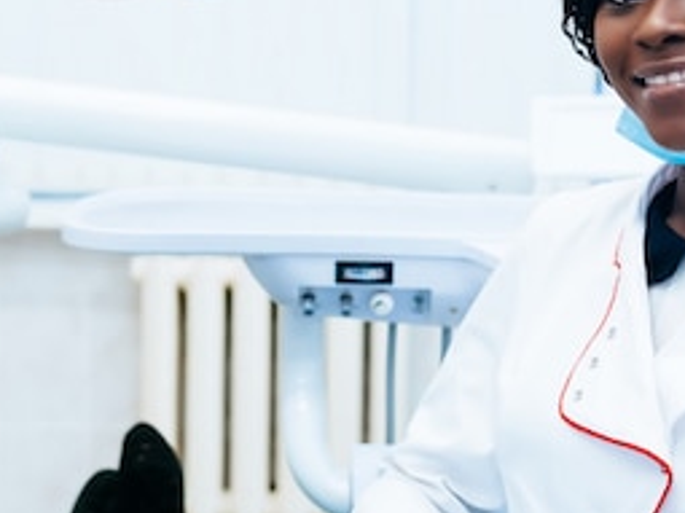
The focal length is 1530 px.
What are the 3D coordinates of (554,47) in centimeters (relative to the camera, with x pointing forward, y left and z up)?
(292, -40, 40)

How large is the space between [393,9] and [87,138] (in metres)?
1.51

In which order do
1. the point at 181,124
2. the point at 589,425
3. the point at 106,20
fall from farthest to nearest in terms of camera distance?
the point at 106,20
the point at 181,124
the point at 589,425

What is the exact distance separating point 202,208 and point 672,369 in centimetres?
66

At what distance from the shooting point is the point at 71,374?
3093 millimetres

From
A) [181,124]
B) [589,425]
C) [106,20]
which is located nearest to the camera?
[589,425]

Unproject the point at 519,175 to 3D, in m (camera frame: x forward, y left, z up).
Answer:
(1.60, -0.18, 0.08)

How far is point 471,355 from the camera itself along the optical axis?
1.33 metres

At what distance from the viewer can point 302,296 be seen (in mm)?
1645

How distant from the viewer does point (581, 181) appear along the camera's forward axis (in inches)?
66.3

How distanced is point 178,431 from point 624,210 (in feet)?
6.23

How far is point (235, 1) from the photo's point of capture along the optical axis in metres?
2.92

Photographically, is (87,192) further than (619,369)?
Yes

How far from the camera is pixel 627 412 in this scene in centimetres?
114

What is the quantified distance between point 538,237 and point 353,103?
5.39ft

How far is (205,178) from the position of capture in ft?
9.90

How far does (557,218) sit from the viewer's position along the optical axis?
52.6 inches

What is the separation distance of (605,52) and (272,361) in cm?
196

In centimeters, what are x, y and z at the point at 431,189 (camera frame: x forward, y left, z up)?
(160, -9, 7)

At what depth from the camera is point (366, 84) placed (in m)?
2.94

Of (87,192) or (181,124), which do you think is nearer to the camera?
(181,124)

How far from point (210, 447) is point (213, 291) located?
31 centimetres

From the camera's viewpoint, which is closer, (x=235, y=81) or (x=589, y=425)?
(x=589, y=425)
